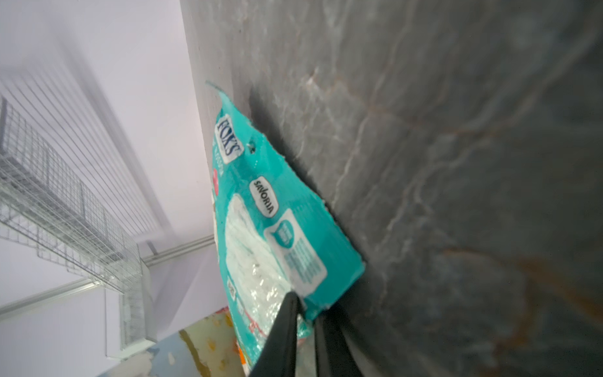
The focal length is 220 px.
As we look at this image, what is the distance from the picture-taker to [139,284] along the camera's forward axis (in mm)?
761

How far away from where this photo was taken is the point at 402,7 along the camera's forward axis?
37mm

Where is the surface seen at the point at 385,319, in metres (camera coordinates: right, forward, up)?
(0.024, 0.062, -0.034)

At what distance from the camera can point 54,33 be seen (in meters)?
0.313

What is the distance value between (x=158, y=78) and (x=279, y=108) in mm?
444

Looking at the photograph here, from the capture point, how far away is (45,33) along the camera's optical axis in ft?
1.019

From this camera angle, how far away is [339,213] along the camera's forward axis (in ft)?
0.229

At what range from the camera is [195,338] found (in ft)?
1.397

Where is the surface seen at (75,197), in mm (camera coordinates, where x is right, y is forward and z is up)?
(-566, 556, -21)

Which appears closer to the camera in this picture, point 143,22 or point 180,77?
point 143,22

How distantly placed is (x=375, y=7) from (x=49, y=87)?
0.561m

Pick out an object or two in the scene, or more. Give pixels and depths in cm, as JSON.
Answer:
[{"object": "teal pouch", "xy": [277, 200], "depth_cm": 8.9}]

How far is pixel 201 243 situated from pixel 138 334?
1.226 feet

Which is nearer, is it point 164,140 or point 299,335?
point 299,335

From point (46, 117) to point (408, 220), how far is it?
62.1cm

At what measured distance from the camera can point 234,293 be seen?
0.132m

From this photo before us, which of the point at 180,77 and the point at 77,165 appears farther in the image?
the point at 77,165

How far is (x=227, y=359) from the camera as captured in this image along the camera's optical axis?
1.417 ft
